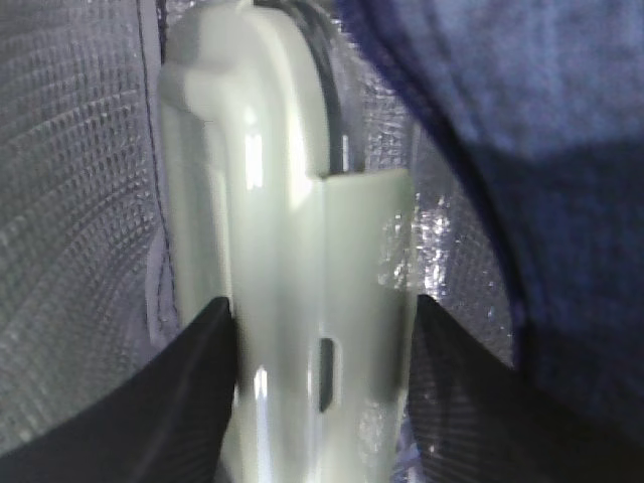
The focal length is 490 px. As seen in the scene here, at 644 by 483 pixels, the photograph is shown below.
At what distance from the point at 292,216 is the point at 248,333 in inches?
1.12

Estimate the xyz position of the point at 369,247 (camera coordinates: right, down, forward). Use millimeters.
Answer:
(8, 4, 92)

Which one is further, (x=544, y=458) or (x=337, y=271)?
(x=337, y=271)

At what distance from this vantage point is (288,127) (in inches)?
3.39

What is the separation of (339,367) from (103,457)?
1.86 inches

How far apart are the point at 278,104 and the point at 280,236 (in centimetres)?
2.4

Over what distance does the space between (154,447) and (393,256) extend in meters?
0.052

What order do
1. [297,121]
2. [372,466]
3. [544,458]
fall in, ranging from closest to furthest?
[544,458] → [297,121] → [372,466]

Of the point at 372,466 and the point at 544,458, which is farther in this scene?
the point at 372,466

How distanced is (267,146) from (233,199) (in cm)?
1.4

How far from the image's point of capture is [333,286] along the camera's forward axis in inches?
3.61

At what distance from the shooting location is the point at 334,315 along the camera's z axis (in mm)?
93

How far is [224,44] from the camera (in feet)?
0.325

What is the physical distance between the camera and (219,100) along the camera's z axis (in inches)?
3.65

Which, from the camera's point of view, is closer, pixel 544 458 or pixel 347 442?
pixel 544 458

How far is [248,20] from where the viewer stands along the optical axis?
94 mm

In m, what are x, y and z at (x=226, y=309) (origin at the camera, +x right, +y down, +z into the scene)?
(-0.022, 0.019, 0.110)

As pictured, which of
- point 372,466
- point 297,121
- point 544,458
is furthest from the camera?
point 372,466

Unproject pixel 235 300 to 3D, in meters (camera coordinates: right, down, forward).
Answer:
(-0.018, 0.016, 0.103)

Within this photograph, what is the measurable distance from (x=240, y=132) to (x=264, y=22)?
0.021 metres

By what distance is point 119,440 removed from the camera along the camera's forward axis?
65mm

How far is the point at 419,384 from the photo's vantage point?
11.0cm

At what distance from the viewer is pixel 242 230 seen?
0.096 m
